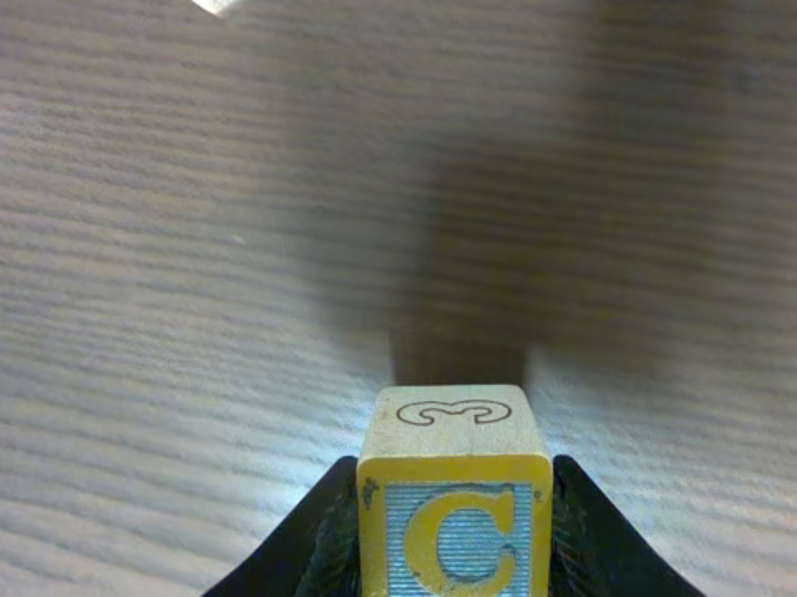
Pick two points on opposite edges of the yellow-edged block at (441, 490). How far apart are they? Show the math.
True span ≈ 2.7 cm
Edges: (359, 490), (550, 490)
Span in pixels = 550 − 359 = 191 px
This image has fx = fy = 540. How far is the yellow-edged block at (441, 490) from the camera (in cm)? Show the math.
Distance = focal length × true span / span in pixels = 540 × 2.7 / 191 = 7.6 cm
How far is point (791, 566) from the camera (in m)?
0.12
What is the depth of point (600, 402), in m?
0.12
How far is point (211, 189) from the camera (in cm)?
12.5
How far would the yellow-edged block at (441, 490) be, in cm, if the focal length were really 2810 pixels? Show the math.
Distance = focal length × true span / span in pixels = 2810 × 2.7 / 191 = 39.7 cm
